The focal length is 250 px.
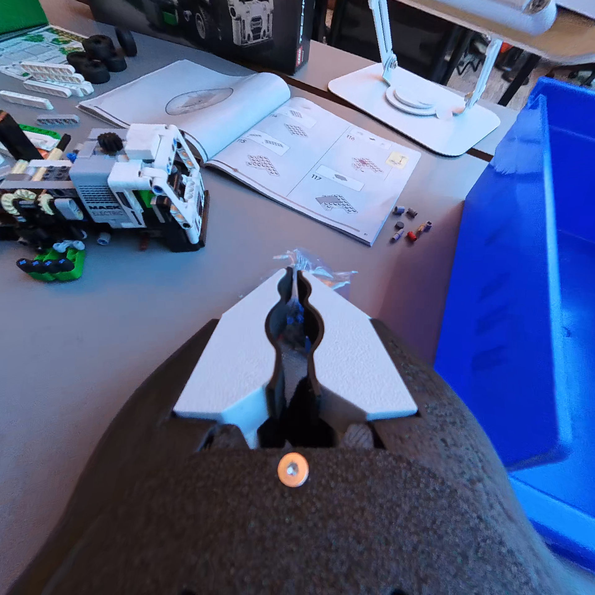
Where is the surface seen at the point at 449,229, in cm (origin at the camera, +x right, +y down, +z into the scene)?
(15.5, -6.9, 25.4)

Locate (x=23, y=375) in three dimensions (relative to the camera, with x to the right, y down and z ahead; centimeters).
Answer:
(-17.1, 4.9, 15.6)

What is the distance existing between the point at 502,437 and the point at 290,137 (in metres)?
0.323

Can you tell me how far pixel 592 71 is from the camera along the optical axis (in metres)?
2.424

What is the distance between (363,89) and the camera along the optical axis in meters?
0.376

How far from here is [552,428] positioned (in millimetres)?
73

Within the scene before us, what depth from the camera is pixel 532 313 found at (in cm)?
10.0

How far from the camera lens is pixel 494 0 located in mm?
203

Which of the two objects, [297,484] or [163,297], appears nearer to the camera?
[297,484]

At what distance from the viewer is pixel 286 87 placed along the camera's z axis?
1.072 ft

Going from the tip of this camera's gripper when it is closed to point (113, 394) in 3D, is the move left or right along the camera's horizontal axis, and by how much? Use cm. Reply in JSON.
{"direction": "left", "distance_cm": 11.4}

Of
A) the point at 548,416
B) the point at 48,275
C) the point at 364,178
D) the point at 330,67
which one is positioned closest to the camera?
the point at 548,416

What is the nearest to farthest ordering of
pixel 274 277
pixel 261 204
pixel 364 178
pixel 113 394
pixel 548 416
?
pixel 548 416
pixel 274 277
pixel 113 394
pixel 261 204
pixel 364 178

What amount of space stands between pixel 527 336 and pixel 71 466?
0.231 m

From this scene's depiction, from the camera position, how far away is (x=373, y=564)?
3.9 centimetres

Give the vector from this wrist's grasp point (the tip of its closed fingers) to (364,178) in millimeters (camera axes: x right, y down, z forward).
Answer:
(76, -118, 126)

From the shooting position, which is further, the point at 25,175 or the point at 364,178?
the point at 364,178

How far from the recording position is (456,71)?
6.126 ft

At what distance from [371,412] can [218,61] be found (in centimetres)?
52.9

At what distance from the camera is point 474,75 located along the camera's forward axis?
1.548 m

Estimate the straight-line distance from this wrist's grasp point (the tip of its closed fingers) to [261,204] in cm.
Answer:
12.7

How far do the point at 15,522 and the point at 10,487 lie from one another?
0.017 metres

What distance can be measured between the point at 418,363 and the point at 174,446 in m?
0.070

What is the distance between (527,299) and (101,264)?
0.892 feet

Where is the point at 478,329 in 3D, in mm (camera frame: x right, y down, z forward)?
(100, 18, 138)

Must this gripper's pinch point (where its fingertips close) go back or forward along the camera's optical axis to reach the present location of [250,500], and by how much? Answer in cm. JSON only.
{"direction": "back", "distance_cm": 10.7}
